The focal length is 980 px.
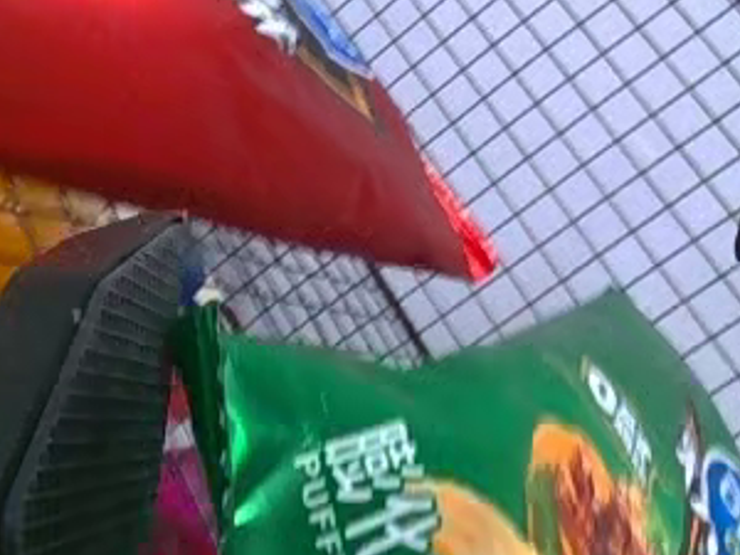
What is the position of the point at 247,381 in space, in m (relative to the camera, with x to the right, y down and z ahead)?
(-0.012, 0.010, 0.096)

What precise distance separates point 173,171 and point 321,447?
8.6 cm

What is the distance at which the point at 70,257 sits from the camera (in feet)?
0.279

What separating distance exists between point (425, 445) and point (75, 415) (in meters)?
0.049

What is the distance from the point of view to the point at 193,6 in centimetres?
19.2

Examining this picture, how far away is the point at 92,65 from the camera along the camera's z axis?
15.6 centimetres

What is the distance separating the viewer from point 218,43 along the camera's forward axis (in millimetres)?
193

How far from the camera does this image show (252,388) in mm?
96

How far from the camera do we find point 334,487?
9.7 cm

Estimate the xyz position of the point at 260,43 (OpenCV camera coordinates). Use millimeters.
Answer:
(-24, -51, 208)

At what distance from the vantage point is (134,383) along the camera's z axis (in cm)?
8.4

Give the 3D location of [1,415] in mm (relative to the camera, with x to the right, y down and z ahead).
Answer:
(-25, 9, 66)

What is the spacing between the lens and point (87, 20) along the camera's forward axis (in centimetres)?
16.0

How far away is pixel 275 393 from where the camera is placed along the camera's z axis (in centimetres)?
9.8

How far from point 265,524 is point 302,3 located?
17.4 cm

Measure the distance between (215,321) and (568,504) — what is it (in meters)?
0.062

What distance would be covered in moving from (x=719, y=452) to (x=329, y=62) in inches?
4.85

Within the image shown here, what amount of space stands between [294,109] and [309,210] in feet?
0.072
